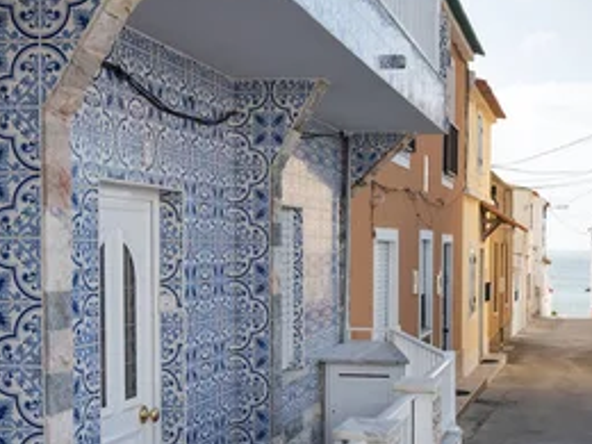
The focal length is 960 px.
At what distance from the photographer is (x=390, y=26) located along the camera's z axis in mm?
6710

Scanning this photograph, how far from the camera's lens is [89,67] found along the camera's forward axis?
399 centimetres

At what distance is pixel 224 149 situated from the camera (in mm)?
6587

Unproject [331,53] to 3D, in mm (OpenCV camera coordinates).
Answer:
(213, -964, 5668)

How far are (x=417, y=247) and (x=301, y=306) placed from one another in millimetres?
5832

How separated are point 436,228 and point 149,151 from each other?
414 inches

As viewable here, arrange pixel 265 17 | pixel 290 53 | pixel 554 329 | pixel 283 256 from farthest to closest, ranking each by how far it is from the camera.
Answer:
pixel 554 329 → pixel 283 256 → pixel 290 53 → pixel 265 17

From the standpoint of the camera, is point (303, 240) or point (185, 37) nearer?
point (185, 37)

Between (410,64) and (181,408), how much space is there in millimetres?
3293

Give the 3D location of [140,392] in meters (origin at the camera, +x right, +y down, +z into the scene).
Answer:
(-0.87, 0.97, 5.54)

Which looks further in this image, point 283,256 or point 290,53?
point 283,256

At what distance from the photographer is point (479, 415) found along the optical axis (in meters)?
13.5

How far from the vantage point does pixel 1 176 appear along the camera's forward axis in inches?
154

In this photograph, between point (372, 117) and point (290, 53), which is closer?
point (290, 53)

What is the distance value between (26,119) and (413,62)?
4.30 metres

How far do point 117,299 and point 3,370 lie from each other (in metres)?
1.46

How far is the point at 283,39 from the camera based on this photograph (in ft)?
17.6

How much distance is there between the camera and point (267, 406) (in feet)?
21.6

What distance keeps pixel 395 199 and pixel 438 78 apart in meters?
3.23

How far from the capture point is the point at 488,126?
2294cm

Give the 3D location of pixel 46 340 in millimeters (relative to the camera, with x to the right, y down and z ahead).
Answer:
(-944, 459, 3825)

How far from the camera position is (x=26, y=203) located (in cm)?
387

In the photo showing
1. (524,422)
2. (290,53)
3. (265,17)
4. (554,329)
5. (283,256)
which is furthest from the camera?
(554,329)
